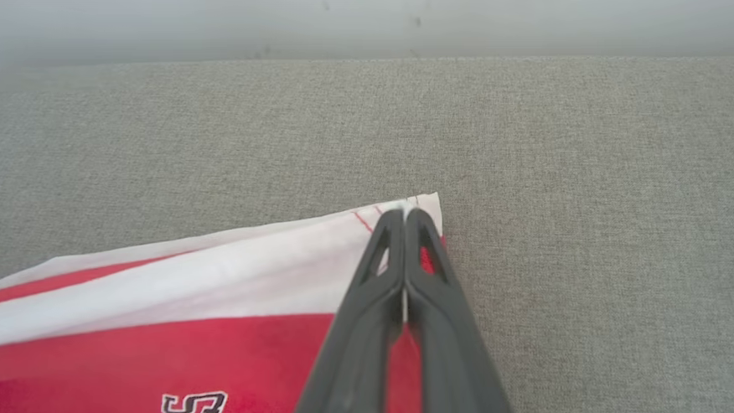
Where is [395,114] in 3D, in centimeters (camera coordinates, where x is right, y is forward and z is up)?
(1.7, 24.7, 5.6)

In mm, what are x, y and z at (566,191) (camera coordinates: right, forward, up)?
(102, 202, 7)

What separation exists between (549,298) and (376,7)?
308 millimetres

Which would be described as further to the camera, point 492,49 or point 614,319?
point 492,49

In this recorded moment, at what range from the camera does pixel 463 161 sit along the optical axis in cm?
22.1

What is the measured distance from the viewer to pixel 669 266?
0.579 feet

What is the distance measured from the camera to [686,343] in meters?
0.163

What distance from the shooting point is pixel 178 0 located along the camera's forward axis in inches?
16.16

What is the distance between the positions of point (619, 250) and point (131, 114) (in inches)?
12.11

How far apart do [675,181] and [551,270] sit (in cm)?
8.3

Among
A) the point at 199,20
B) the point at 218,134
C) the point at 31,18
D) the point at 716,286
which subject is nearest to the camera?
the point at 716,286

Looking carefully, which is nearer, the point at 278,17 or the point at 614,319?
the point at 614,319

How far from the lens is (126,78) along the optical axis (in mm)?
310

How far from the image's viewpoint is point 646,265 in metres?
0.179

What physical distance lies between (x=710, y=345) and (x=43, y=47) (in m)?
0.705

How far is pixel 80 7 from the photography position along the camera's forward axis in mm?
444

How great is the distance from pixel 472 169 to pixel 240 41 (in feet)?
1.138

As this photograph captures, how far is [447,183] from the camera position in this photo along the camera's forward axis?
0.711 feet

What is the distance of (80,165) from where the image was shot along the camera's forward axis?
0.273 m

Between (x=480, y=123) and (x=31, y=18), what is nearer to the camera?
(x=480, y=123)

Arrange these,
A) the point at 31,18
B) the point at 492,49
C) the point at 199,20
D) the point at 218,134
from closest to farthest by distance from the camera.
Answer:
the point at 218,134 < the point at 492,49 < the point at 199,20 < the point at 31,18

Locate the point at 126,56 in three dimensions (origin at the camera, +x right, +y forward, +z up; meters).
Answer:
(-0.292, 0.518, 0.183)
